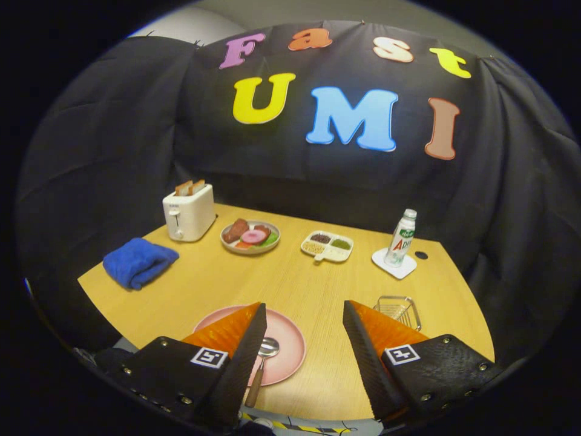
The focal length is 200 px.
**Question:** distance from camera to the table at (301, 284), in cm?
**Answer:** 44.2 cm, roughly.

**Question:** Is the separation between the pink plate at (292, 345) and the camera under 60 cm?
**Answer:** Yes

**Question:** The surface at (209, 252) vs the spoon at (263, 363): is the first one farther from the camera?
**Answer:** Yes

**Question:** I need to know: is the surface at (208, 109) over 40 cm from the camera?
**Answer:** Yes

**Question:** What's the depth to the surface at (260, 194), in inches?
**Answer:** Somewhere near 35.9 in.

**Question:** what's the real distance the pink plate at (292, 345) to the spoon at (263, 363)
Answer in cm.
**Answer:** They're about 6.2 cm apart.

